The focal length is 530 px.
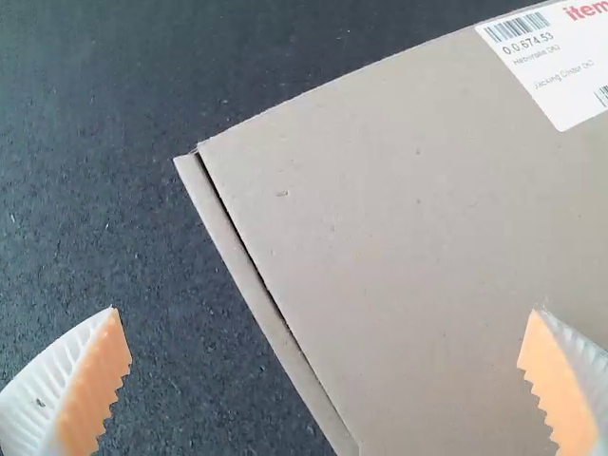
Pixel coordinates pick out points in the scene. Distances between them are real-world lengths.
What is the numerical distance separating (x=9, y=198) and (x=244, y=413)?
168 millimetres

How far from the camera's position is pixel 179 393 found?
0.204 metres

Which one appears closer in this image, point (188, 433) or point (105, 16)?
point (188, 433)

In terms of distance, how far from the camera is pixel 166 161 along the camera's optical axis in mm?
233

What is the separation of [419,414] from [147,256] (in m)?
0.142

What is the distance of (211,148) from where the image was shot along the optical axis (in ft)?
0.484

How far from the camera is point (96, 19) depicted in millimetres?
262

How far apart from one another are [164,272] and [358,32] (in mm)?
153

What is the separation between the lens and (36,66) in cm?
25.4

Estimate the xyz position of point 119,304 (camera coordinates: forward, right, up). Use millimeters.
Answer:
(215, -92, -30)

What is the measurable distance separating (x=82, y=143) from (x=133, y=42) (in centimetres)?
6.6

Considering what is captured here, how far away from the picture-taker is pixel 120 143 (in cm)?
23.7

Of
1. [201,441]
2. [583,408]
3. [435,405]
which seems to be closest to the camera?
[583,408]

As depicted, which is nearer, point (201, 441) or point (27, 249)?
point (201, 441)

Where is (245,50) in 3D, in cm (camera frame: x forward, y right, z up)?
(25.0, -4.2, 9.5)

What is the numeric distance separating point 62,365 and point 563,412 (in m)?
0.109

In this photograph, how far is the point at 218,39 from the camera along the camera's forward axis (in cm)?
25.3

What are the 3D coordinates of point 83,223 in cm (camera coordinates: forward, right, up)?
(22.5, -11.7, 0.7)

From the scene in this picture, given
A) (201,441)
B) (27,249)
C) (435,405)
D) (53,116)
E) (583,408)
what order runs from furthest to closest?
1. (53,116)
2. (27,249)
3. (201,441)
4. (435,405)
5. (583,408)

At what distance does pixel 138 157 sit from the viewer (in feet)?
0.768

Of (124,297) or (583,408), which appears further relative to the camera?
(124,297)

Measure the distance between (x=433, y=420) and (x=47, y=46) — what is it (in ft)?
0.957

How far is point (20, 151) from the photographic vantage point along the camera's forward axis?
0.237 metres
